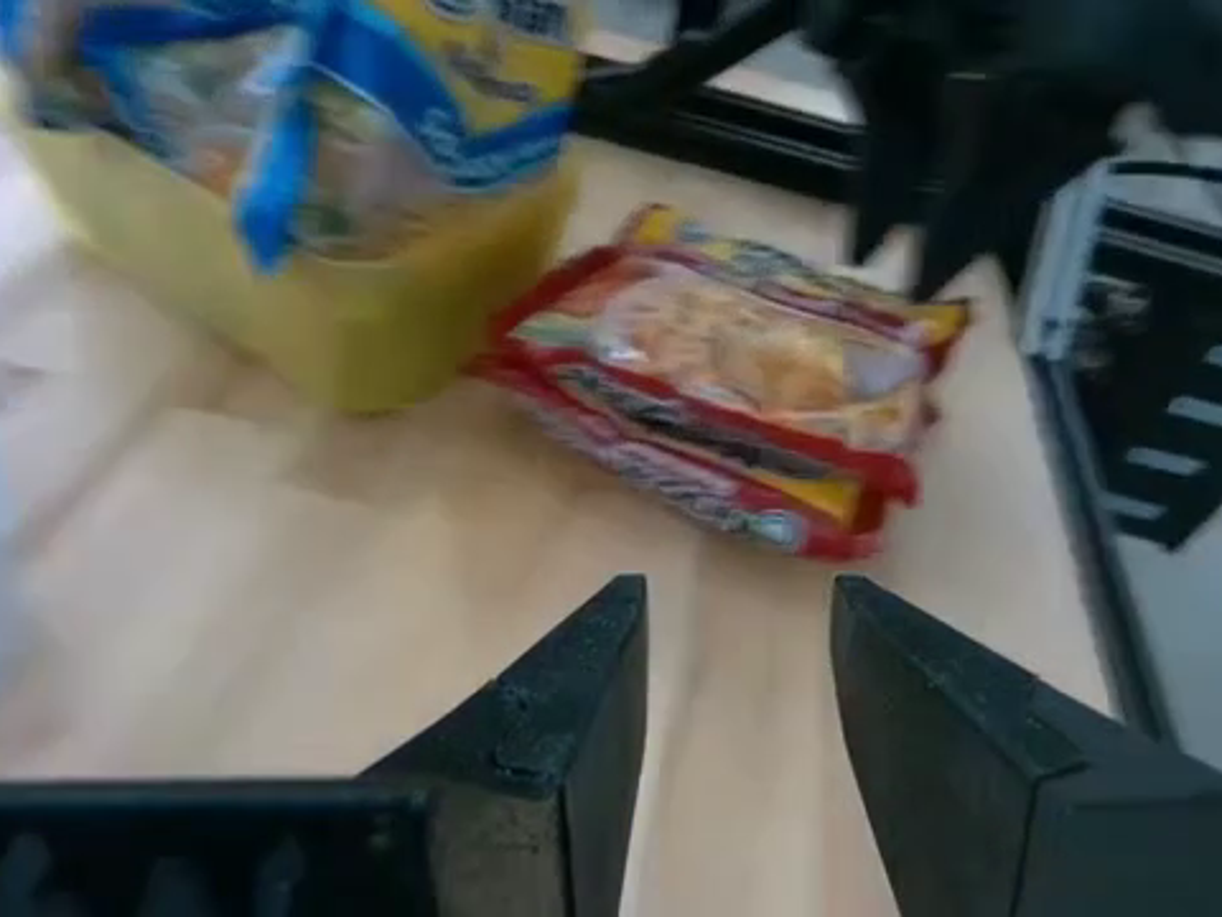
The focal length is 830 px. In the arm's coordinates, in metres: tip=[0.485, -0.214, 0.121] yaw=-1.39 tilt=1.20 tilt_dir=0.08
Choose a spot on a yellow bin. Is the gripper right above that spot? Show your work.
Yellow bin: at (362, 329)
Where the gripper would land: below the picture
Offset right in the picture ≈ -0.089 m
Offset up in the picture ≈ 0.151 m
Picture right, in the arm's axes = (cos(yaw), sin(yaw)) = (cos(-1.39), sin(-1.39)) = (0.180, -0.984)
Picture up, in the arm's axes = (-sin(yaw), cos(yaw)) = (0.984, 0.180)
Move = offset right × picture right + offset up × picture up = -0.089 × (0.180, -0.984) + 0.151 × (0.984, 0.180) = (0.133, 0.115) m
New position = tip + move = (0.485, -0.214) + (0.133, 0.115) = (0.618, -0.099) m
Distance to move = √(0.133² + 0.115²) = 0.176 m
Lined up (within 0.02 m)? 0.176 ≥ 0.02, so no
